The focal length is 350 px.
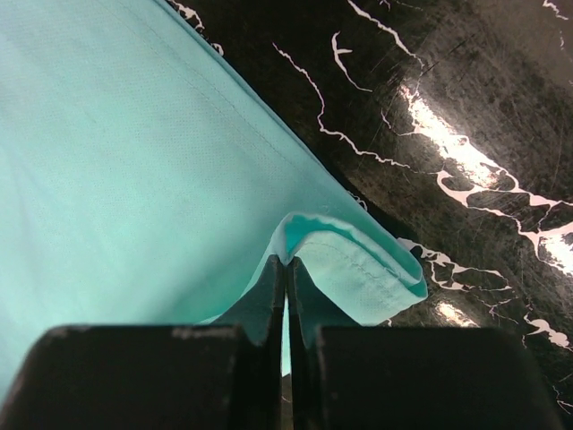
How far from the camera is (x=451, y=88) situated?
0.143m

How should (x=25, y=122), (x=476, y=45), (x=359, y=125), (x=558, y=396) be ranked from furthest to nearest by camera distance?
(x=558, y=396)
(x=25, y=122)
(x=359, y=125)
(x=476, y=45)

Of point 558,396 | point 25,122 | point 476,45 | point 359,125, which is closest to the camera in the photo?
point 476,45

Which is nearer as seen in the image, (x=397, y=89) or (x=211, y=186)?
(x=397, y=89)

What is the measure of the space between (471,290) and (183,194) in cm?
16.8

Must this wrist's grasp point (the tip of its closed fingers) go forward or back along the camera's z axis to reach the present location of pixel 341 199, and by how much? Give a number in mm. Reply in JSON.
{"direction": "forward", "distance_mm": 26}

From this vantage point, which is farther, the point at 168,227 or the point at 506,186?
the point at 168,227

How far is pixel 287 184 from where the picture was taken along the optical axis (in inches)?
6.90

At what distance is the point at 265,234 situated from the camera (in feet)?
0.627

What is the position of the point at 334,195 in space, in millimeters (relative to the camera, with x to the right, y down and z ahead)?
(22, -11, 175)

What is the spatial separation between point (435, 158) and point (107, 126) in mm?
161

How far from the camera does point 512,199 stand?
163 millimetres

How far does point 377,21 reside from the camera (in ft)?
0.445

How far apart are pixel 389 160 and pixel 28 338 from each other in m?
0.333

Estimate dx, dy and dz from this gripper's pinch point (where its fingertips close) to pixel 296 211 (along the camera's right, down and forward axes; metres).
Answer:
(0.005, -0.023, 0.021)

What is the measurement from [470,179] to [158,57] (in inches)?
6.00

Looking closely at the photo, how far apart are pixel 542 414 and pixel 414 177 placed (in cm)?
14.6

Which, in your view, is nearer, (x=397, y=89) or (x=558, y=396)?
(x=397, y=89)

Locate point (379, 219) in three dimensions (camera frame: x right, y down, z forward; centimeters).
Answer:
(4.6, 0.0, 18.1)

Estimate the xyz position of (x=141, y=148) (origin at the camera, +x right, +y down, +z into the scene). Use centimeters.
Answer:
(-7.6, -3.6, 17.9)

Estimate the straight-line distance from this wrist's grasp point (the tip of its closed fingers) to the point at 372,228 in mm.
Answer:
54

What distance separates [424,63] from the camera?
0.460 feet

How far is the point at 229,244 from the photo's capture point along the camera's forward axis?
7.91 inches

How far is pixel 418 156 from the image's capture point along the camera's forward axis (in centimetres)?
16.0

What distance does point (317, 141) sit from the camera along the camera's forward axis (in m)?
0.165

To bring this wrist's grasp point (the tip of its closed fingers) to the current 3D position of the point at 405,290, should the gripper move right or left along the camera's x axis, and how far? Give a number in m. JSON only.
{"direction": "right", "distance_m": 0.061}

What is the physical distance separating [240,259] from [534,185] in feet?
0.501
